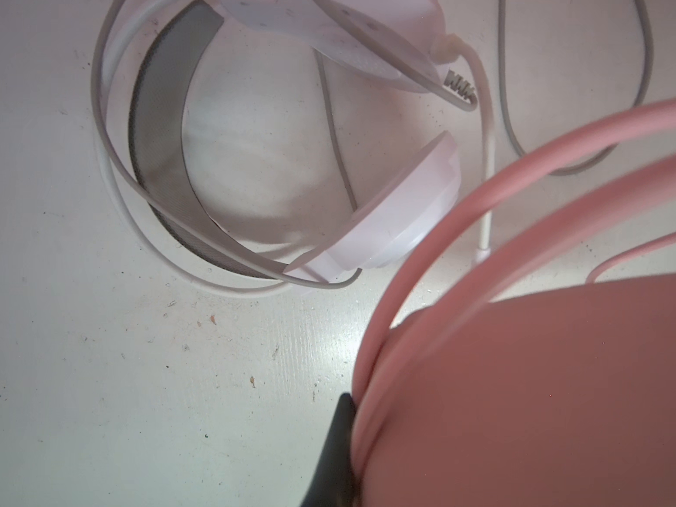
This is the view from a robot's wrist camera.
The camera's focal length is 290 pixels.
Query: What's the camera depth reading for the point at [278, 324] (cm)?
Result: 26.0
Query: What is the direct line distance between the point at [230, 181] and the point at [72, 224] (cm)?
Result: 12.8
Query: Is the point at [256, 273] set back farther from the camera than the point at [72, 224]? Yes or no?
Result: no
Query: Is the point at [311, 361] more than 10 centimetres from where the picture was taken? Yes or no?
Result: yes
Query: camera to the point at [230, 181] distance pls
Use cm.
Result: 23.3
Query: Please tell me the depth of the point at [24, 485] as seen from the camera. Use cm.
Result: 30.1
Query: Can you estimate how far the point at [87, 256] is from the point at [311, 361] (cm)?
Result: 19.8
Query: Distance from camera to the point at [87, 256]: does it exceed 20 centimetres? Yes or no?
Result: yes
